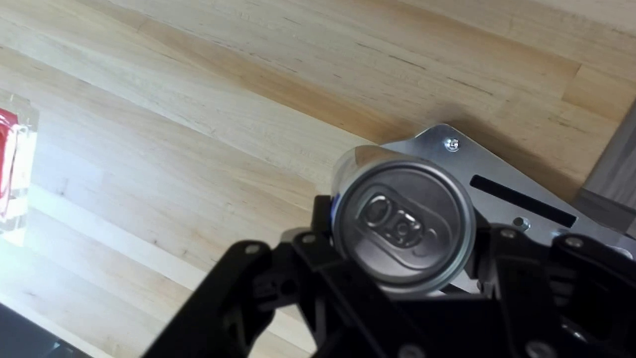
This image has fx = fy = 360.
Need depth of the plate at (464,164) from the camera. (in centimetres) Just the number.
35.1
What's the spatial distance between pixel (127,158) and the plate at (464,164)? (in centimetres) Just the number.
40.2
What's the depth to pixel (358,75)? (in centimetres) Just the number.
37.5
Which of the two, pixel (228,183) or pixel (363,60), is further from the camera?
pixel (228,183)
